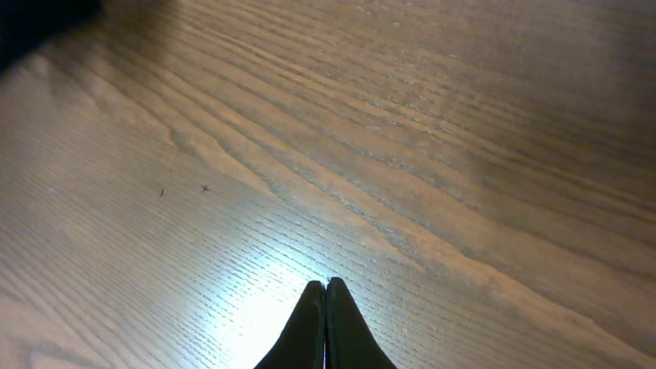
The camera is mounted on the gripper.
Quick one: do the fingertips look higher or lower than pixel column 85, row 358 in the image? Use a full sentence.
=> In the image, the fingertips appear higher than pixel column 85, row 358.
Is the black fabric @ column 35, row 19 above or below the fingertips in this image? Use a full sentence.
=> The black fabric @ column 35, row 19 appears above the fingertips in the image.
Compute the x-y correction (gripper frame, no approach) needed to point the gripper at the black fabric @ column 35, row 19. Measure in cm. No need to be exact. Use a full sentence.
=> The in-plane displacement from the gripper axis to the black fabric @ column 35, row 19 amounts to 27 centimeters to the left and 8 centimeters up.
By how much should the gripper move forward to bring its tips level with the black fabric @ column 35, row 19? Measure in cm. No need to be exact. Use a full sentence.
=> Projected onto the approach axis, the distance from the fingertips to the black fabric @ column 35, row 19 comes to 26 centimeters.
